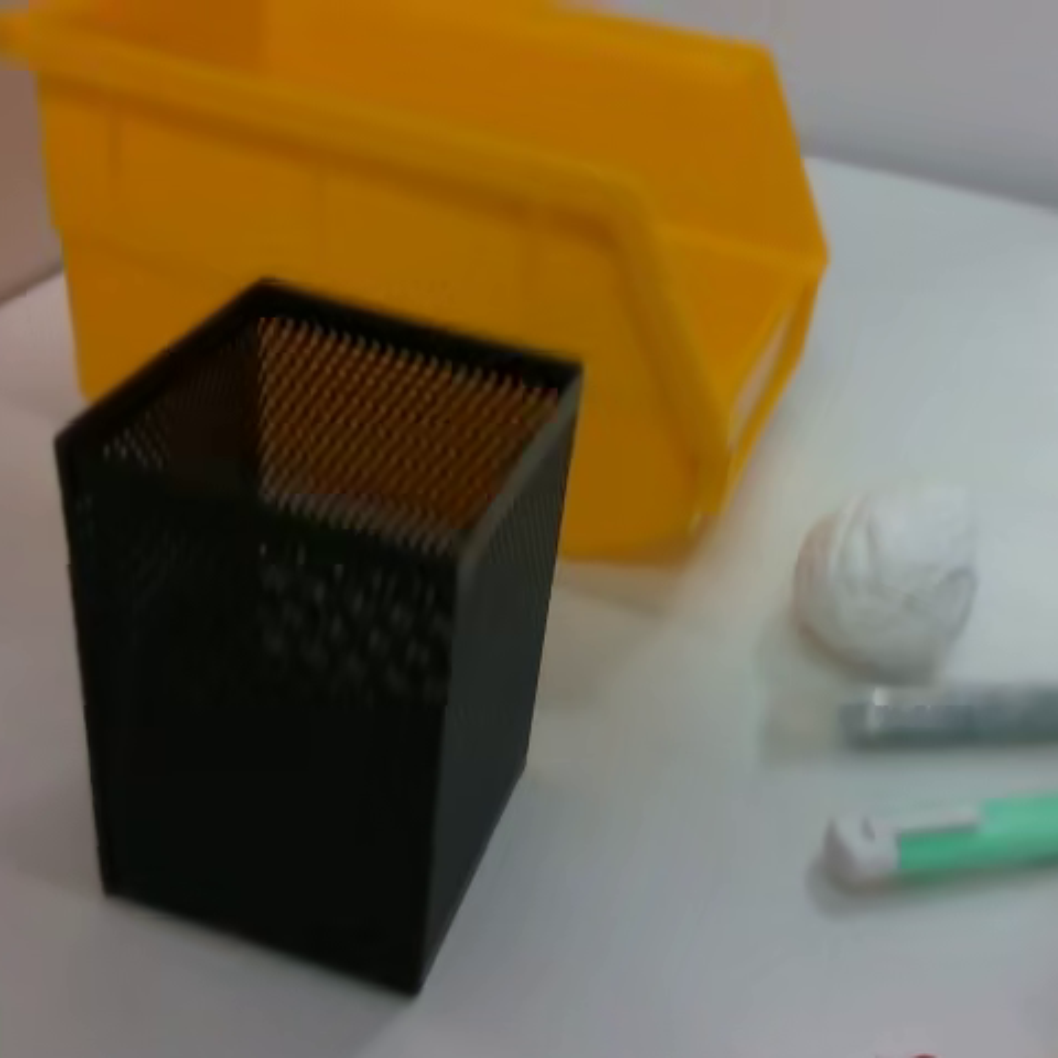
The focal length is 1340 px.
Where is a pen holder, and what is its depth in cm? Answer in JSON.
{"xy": [256, 748], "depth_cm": 24.3}
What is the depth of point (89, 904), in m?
0.28
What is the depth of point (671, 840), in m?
0.31
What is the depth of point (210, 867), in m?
0.26
